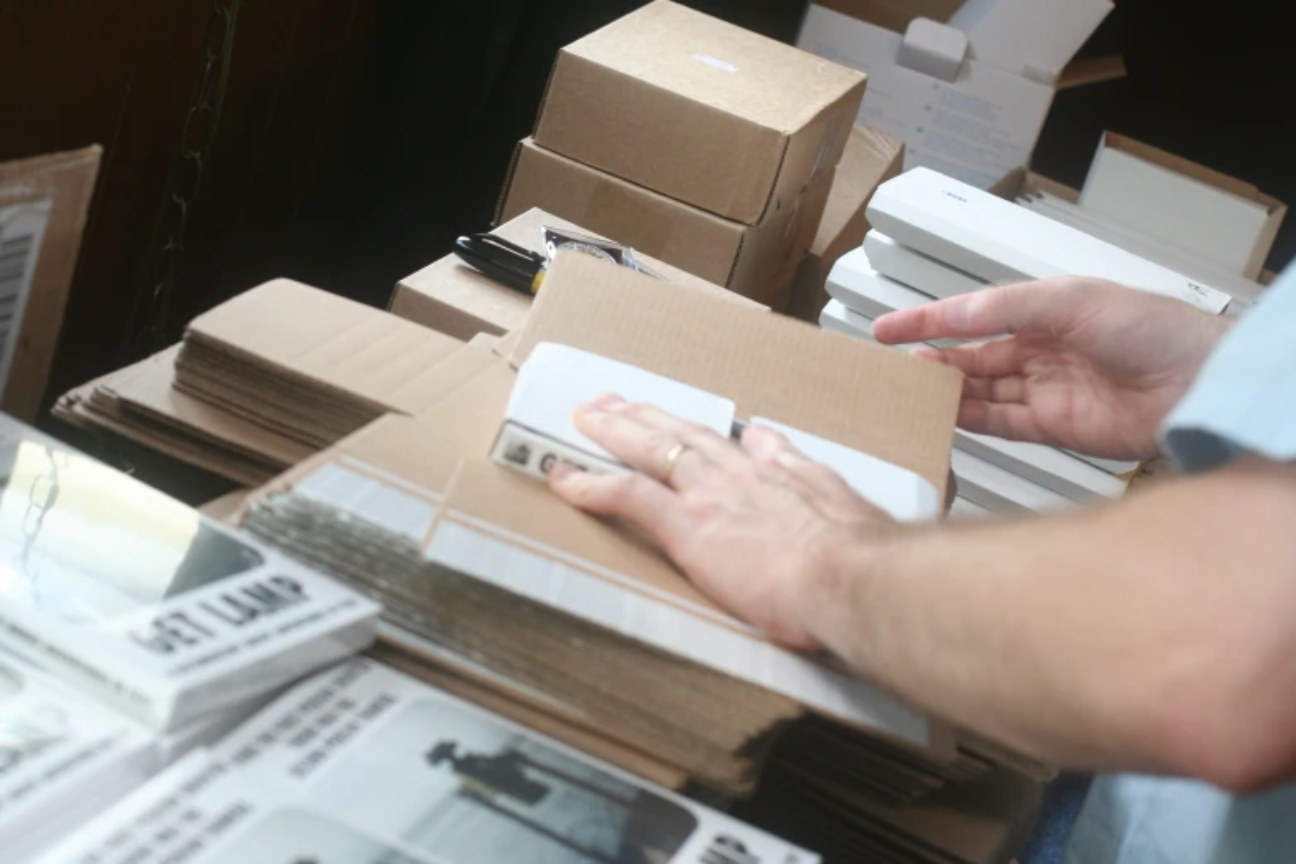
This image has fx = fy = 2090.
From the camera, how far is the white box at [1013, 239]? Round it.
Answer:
0.88 meters
